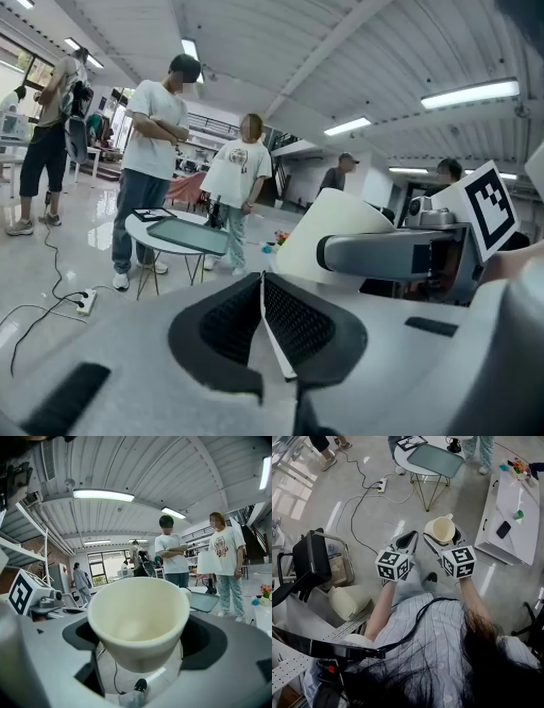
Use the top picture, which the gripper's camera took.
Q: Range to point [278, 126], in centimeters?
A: ~407.2 cm.
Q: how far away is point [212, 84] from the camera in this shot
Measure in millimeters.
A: ~2752 mm.
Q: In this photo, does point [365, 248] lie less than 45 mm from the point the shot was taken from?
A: No.
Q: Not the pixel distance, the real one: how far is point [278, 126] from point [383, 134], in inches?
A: ~107.4 in.
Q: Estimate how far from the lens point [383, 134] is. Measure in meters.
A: ~3.059 m.
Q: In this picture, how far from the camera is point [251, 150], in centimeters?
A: ~127.2 cm.
